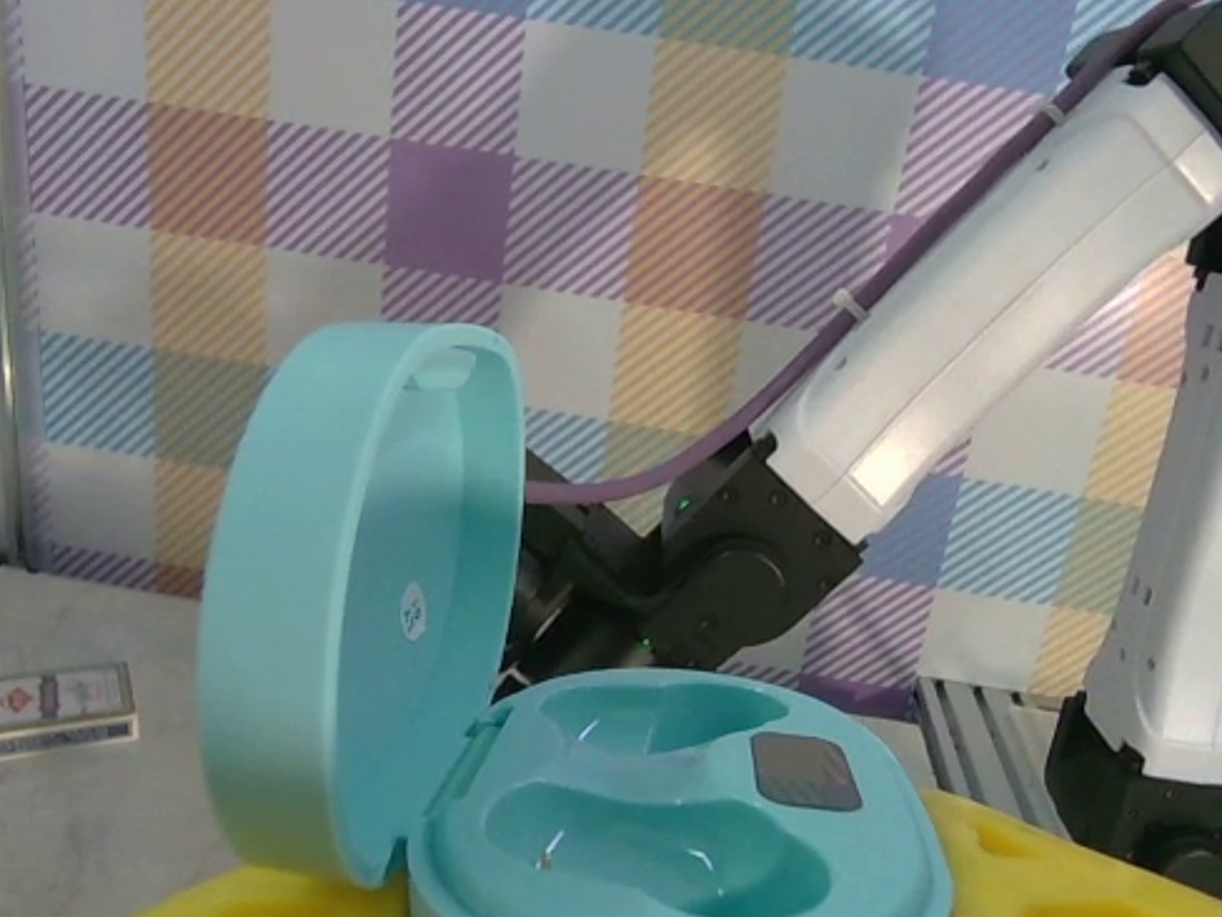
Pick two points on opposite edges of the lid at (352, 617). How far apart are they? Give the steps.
Physical span ≈ 4.0 cm
Endpoints: (307, 870), (406, 325)
Apparent span = √((406 - 307)² + (870 - 325)²) = 554 px
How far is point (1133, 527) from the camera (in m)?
0.72
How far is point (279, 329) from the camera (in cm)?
73.1
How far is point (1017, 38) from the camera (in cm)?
63.4
